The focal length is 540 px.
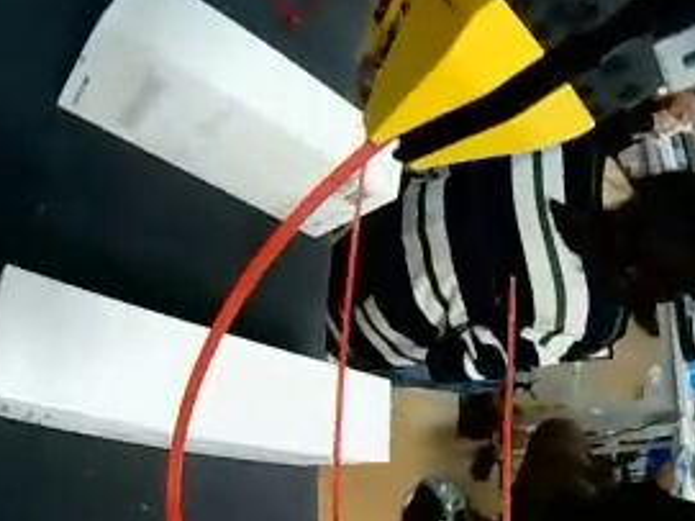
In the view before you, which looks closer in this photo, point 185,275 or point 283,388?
point 283,388

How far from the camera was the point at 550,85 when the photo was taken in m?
0.113

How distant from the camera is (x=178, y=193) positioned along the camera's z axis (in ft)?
1.431

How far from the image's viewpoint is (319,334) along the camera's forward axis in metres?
0.502

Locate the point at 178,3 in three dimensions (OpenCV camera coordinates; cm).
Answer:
(-12.9, -18.0, 33.9)

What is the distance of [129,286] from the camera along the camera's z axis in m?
0.388

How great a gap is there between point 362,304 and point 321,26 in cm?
49.3

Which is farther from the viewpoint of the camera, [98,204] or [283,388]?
[98,204]

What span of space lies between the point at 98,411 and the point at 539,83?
244 mm

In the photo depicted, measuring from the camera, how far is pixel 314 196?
149 millimetres

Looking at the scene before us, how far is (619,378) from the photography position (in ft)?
9.536

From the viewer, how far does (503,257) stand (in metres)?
0.767

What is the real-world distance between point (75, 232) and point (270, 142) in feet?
0.526

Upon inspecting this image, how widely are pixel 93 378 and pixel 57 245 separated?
0.495 ft

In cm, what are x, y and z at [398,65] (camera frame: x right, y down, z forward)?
(0.9, -4.5, 11.8)

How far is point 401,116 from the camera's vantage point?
0.120 meters

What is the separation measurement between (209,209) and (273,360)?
17.9cm

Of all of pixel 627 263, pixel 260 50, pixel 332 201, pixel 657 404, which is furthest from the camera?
pixel 657 404

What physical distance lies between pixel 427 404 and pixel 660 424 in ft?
2.600

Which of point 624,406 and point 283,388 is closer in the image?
point 283,388

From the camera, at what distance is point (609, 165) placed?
76.5cm

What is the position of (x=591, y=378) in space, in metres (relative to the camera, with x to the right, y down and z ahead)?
(1.293, 0.622, 2.627)

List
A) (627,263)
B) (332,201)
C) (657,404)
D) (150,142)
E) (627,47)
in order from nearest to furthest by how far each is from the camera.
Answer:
(627,47), (150,142), (332,201), (627,263), (657,404)
